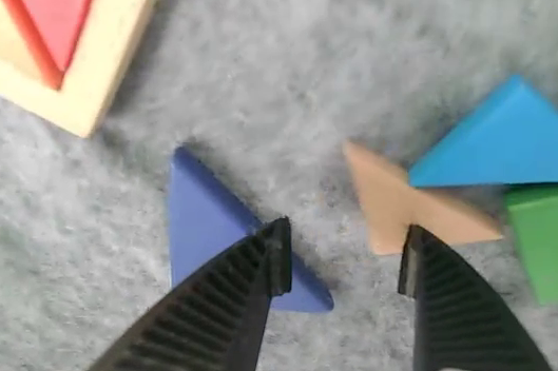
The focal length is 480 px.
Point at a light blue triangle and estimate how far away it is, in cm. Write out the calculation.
Position in the image: (512, 143)
Edge pixels: (512, 76), (516, 183)
Size in the image = √((516 − 512)² + (183 − 76)²) = 107 px
Physical size ≈ 2.5 cm
Distance = focal length × physical size ÷ size in the image = 480 × 2.5 ÷ 107 = 11.2 cm
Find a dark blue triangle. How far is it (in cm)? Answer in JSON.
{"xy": [201, 217], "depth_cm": 12.5}
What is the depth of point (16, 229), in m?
0.144
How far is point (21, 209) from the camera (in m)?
0.140
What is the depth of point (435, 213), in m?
0.121
